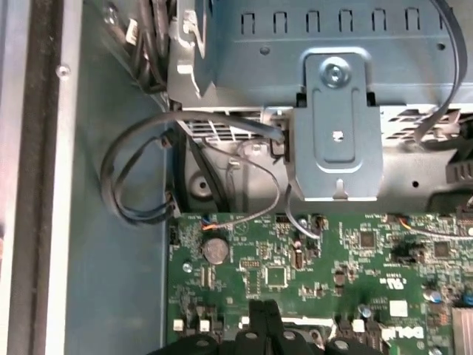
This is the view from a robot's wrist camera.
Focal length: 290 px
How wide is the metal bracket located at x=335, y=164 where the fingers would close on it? Edge to edge, the metal bracket located at x=335, y=164 spans 4.9 cm.
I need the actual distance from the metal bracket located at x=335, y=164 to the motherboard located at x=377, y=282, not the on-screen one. Measured in 3D, the distance from the metal bracket located at x=335, y=164 to the motherboard located at x=377, y=282 is 12.9 cm.
